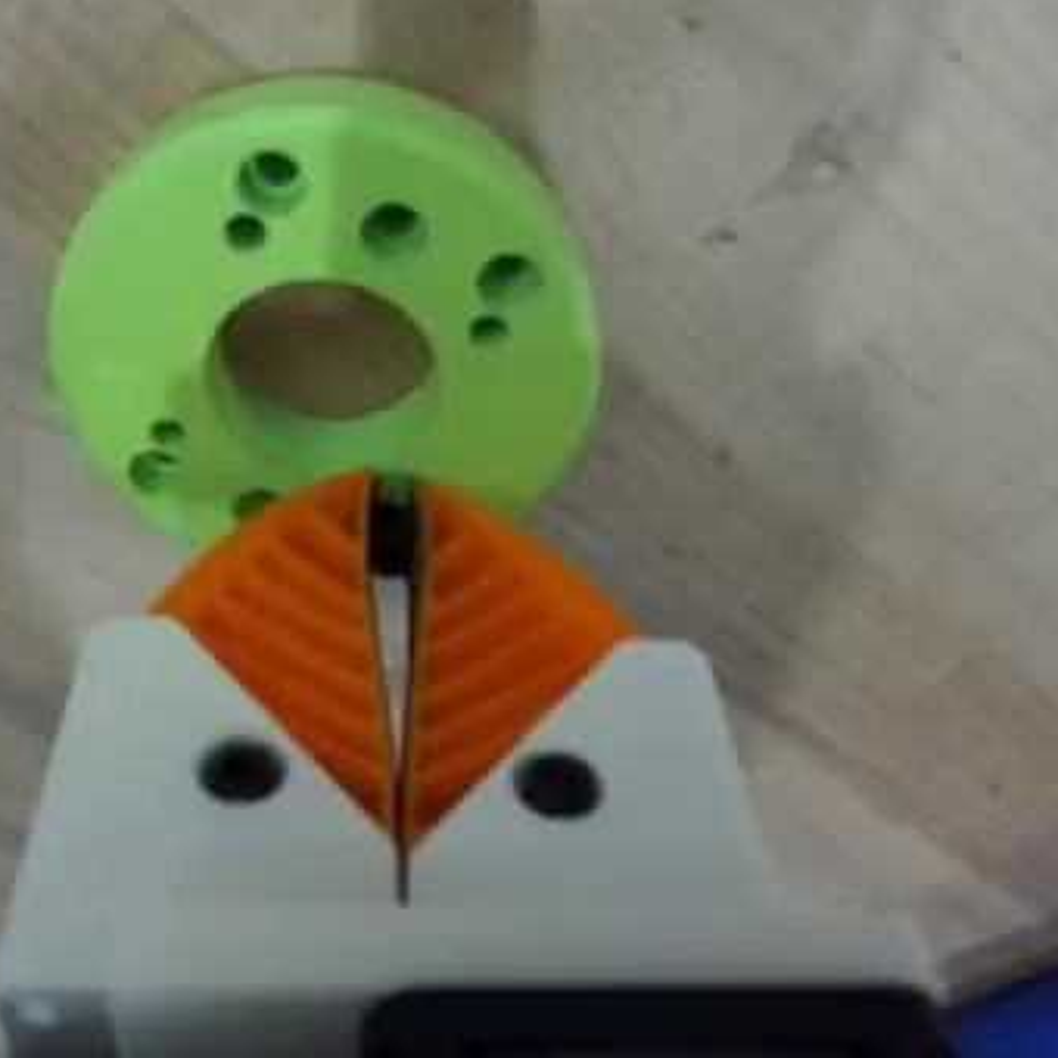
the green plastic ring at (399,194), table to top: 3 cm
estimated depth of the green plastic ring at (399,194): 17 cm
